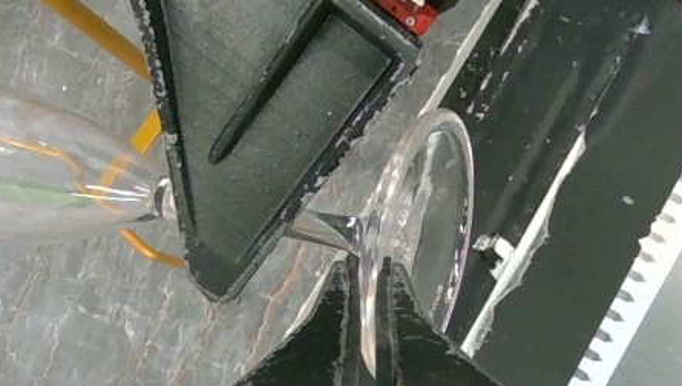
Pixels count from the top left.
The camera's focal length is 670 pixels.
I want to know how far the point at 555,351 is from the camera. I need it in millimetres. Tell me briefly. -> Depth: 319 millimeters.
In this image, which is closer: the point at 230,281 or the point at 437,85? Tell me briefly. -> Closer: the point at 230,281
Which of these is closer to the viewer: the point at 94,253 or the point at 360,45? Answer in a sentence. -> The point at 360,45 is closer.
Please report the distance between the lens and the point at 127,199. I need it in millimetres. Tell me briefly. -> Close to 198 millimeters.
